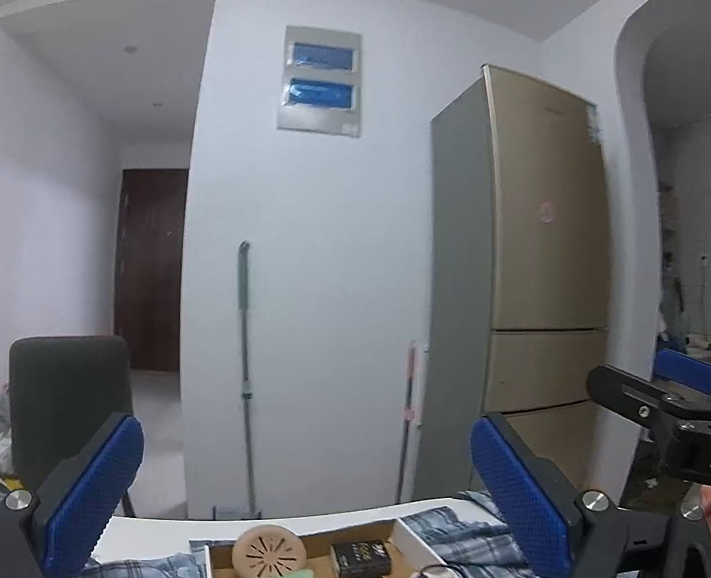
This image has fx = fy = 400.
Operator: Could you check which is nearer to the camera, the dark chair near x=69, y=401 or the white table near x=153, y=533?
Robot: The white table is closest.
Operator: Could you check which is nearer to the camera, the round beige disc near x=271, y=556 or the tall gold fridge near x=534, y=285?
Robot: The round beige disc is closest.
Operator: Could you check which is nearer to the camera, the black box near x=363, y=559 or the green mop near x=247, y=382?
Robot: The black box is closest.
